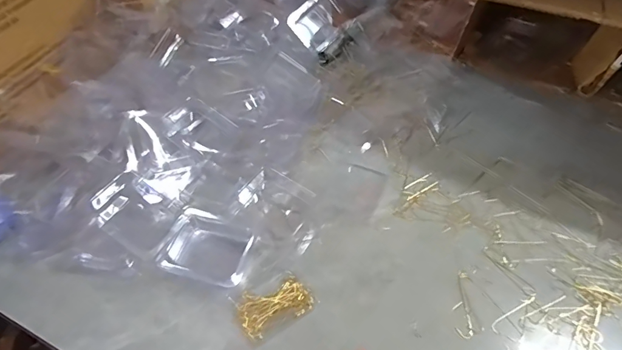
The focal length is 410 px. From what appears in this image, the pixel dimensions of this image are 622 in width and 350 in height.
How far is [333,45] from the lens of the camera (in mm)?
651

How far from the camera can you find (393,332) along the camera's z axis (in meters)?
0.389

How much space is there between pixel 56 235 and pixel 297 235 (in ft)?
0.872

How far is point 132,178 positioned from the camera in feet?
1.549

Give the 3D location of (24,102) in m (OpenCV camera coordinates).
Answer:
(-0.380, -0.095, 0.545)

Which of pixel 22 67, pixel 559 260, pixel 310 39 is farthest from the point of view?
pixel 310 39

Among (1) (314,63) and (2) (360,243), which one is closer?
(2) (360,243)

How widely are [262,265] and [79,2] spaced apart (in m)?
0.450

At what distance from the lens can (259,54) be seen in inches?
23.62

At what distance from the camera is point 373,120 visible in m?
0.564

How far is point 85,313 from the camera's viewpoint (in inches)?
16.21

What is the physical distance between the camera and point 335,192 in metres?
0.491

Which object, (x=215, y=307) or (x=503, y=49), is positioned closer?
(x=215, y=307)

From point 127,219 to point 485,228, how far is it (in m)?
0.404

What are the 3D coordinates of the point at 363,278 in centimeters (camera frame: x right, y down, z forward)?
(5.4, 10.6, 42.2)

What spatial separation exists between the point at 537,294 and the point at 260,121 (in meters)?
0.371

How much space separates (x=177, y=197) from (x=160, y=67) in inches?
7.23

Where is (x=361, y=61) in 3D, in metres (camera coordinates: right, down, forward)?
(0.079, -0.179, 0.646)

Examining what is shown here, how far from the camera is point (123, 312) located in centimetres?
41.0

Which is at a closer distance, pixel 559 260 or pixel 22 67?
pixel 559 260

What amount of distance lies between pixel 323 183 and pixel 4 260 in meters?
0.364

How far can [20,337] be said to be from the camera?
650 millimetres

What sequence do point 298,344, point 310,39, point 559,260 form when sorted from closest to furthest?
point 298,344 → point 559,260 → point 310,39
